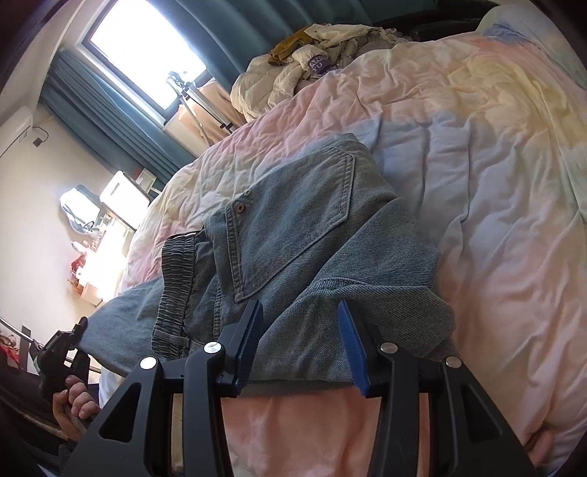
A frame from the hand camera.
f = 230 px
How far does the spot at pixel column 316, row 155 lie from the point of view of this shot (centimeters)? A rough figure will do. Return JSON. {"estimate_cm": 23}
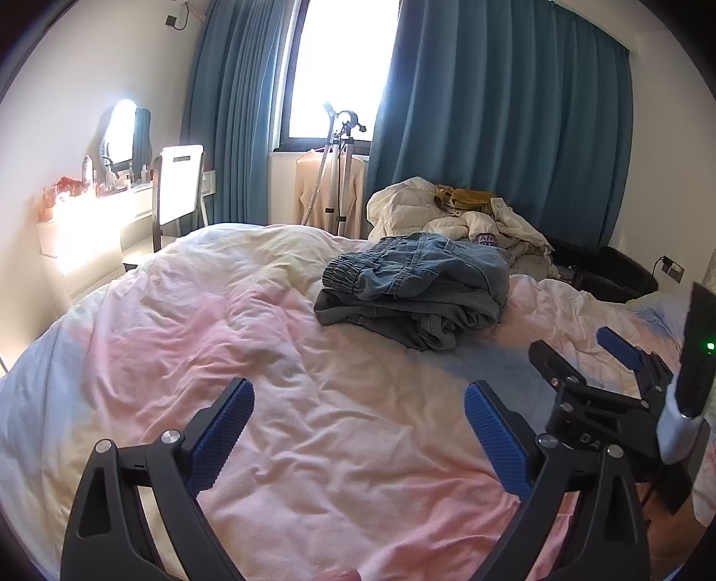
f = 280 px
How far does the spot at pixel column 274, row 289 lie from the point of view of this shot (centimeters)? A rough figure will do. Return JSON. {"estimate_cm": 43}
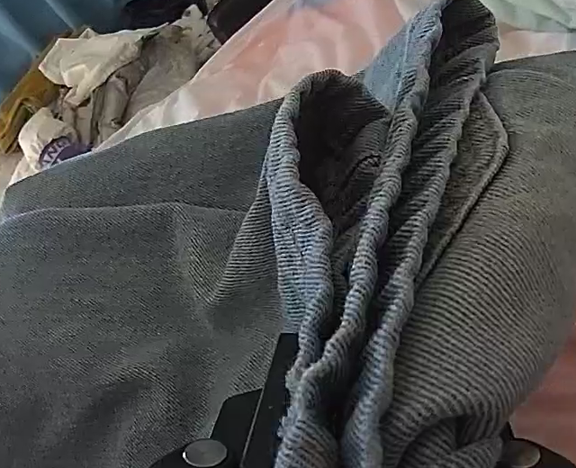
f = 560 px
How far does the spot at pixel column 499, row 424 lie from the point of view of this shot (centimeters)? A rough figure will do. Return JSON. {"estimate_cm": 8}
